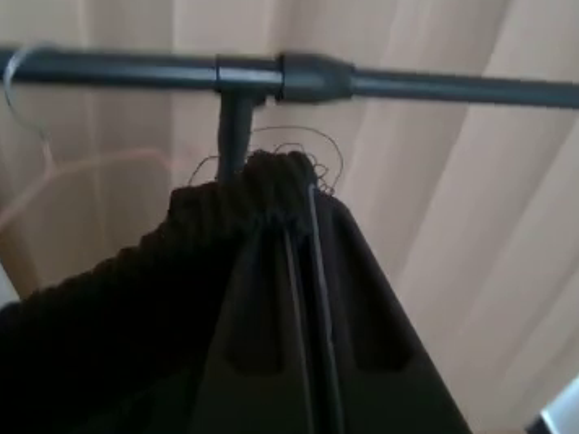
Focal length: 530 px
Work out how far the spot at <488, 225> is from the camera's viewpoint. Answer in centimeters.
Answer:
88.5 centimeters.
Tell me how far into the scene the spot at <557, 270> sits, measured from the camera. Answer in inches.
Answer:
39.6 inches.
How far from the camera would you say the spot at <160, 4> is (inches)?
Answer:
21.4 inches.
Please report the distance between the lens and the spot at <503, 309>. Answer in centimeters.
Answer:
106.6 centimeters.
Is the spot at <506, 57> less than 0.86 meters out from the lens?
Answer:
Yes.
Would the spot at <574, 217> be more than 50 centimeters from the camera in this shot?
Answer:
Yes.
